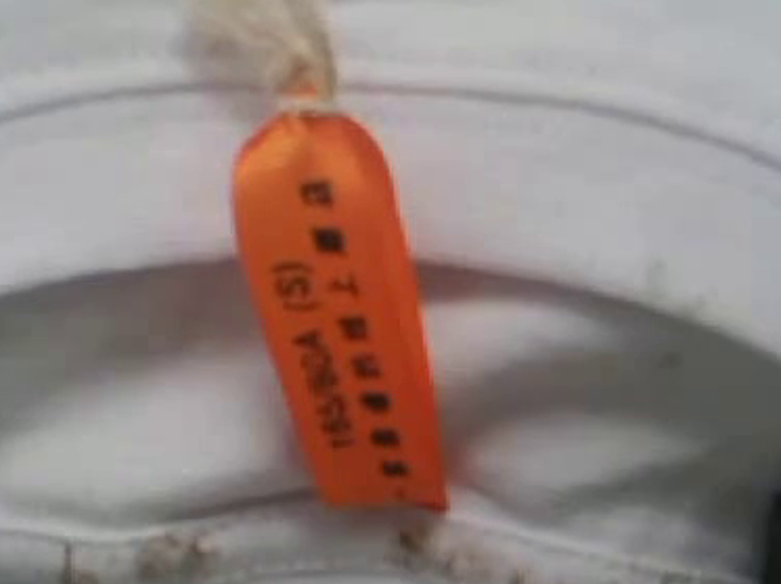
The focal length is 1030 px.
> To reach the orange neck tag at (323, 252), does the white T-shirt at (687, 99) need to go left or right, judging by the image?
Left
> In image coordinates, must the orange neck tag at (323, 252) move up or down to reach the white T-shirt at (687, 99)?
Up
